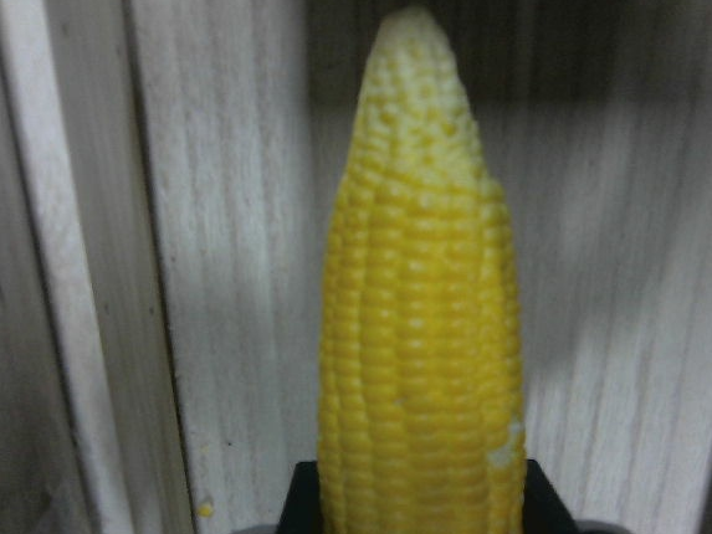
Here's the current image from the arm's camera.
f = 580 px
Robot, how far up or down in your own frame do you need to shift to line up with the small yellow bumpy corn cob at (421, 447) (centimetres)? It's 2.6 cm up.
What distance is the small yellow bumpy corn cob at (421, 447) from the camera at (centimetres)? 12.6 cm.
